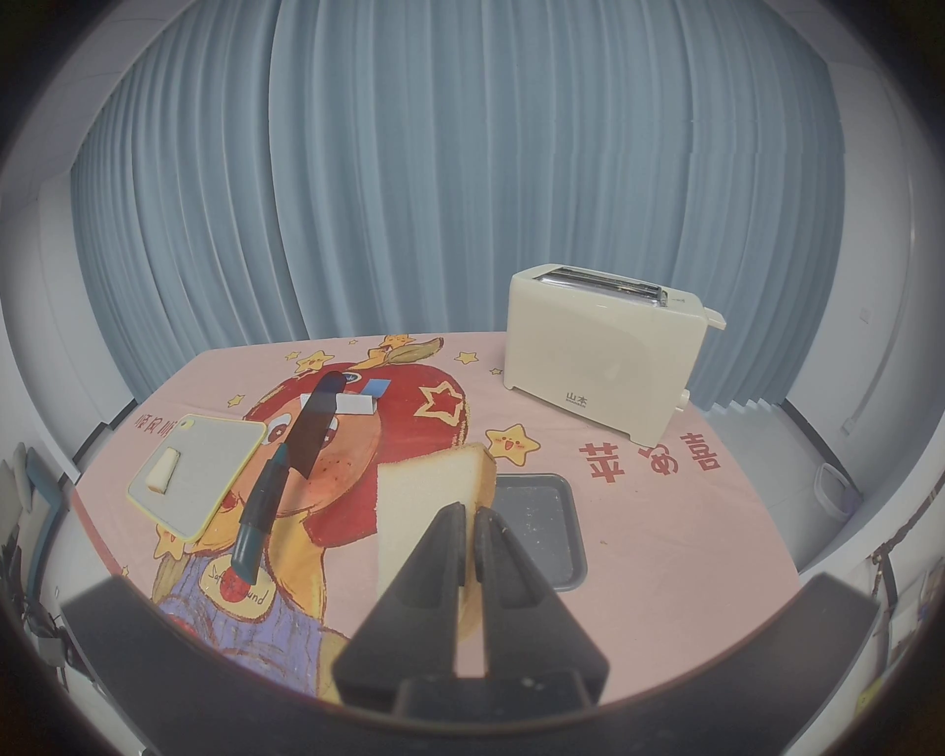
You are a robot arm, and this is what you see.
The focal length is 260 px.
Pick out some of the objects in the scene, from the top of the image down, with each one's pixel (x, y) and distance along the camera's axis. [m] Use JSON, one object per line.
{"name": "white toaster", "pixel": [620, 354], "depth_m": 0.237}
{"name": "black kitchen knife", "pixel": [299, 451], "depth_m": 0.233}
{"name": "gray rectangular tray", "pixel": [539, 509], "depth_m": 0.214}

